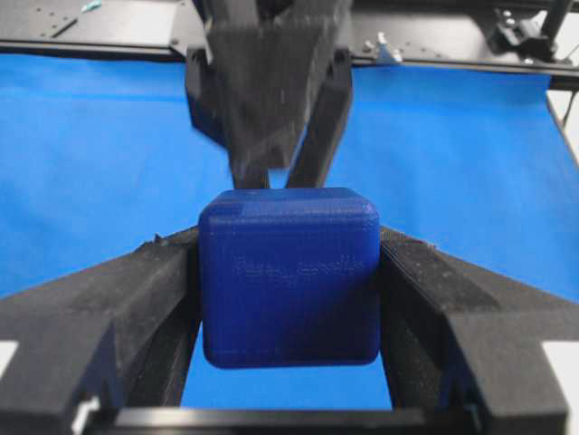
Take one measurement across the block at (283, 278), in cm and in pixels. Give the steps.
Actual size ≈ 4.2 cm
Endpoints: (200, 279), (374, 277)
Size in the image = √((374 − 200)² + (279 − 277)²) = 174 px
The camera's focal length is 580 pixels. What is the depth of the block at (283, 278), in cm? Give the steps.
Distance = focal length × actual size / size in the image = 580 × 4.2 / 174 = 14.0 cm
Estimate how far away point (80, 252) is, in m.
0.465
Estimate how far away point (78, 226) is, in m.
0.483
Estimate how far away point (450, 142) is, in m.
0.573
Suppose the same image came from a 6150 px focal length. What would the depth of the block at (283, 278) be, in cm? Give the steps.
Distance = focal length × actual size / size in the image = 6150 × 4.2 / 174 = 148.4 cm
